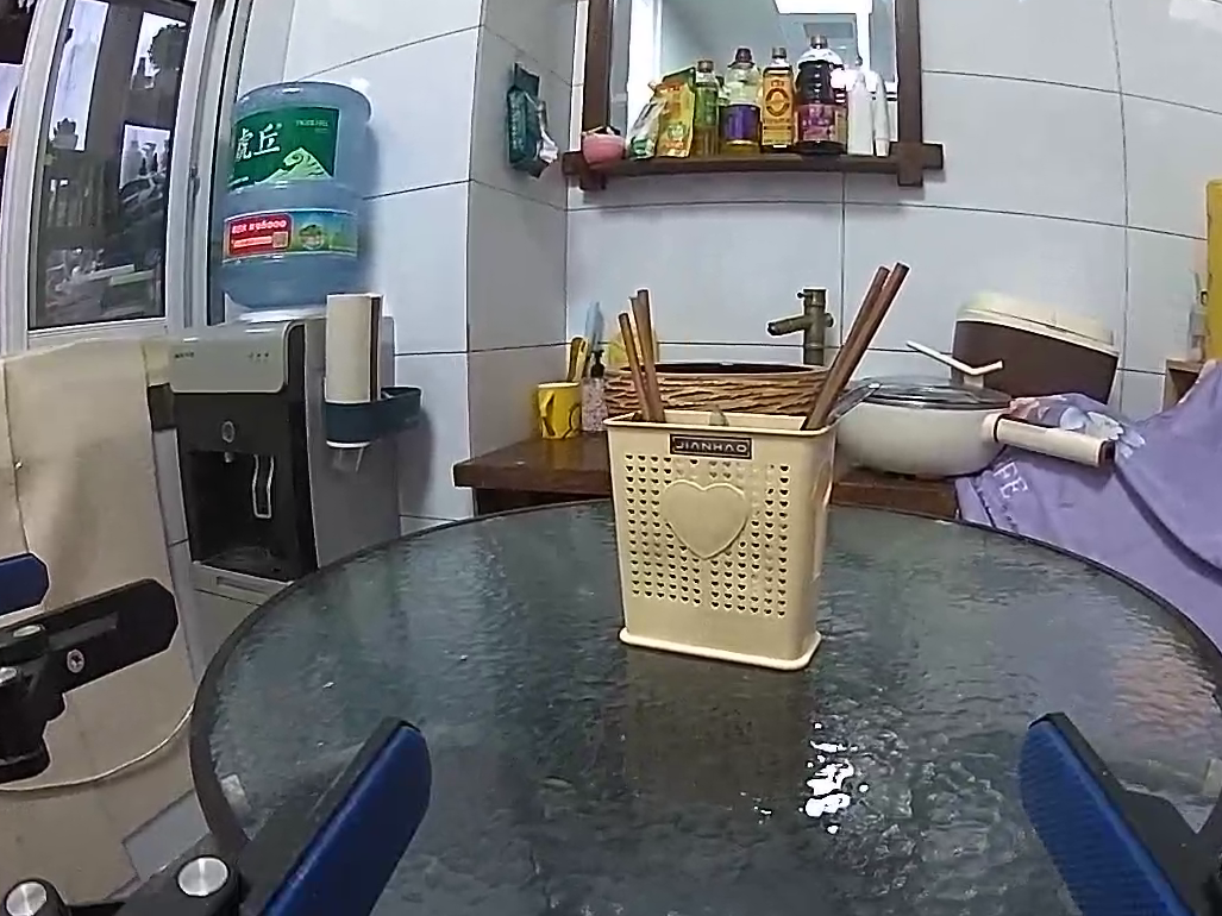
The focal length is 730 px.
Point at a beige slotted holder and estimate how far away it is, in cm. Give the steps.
Pixel: (719, 509)
Edges: (616, 530), (824, 545)
Span in pixels = sqrt((824 - 616)^2 + (545 - 530)^2) = 209 px
Physical span: about 13.7 cm
Distance from the camera = focal length * physical span / span in pixels = 730 * 13.7 / 209 = 47.9 cm
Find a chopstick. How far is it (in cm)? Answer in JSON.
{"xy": [857, 338], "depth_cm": 42.6}
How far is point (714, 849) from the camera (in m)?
0.295
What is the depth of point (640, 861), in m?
0.285
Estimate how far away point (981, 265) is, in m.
1.348
